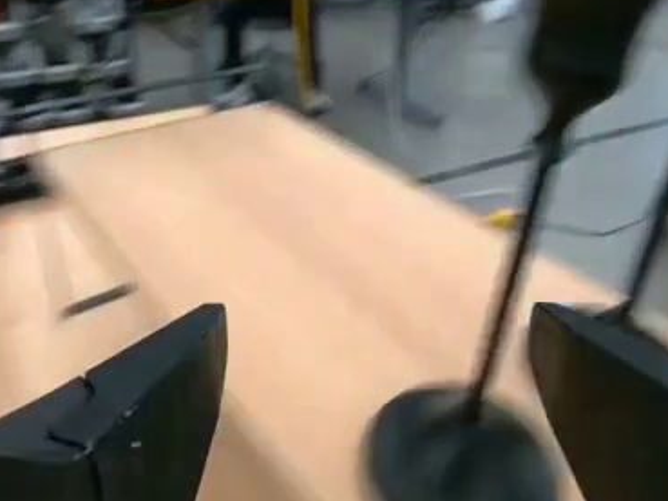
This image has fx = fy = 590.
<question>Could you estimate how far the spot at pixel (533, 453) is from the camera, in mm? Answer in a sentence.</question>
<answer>The spot at pixel (533, 453) appears at a camera distance of 208 millimetres.</answer>
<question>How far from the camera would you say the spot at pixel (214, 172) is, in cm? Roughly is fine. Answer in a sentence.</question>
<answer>The spot at pixel (214, 172) appears at a camera distance of 39 centimetres.</answer>
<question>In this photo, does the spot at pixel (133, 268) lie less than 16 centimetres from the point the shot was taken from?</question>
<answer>no</answer>
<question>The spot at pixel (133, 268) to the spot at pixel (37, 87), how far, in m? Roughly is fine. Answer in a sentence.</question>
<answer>The segment joining the spot at pixel (133, 268) and the spot at pixel (37, 87) has a length of 2.10 metres.</answer>
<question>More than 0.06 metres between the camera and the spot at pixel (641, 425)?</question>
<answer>yes</answer>
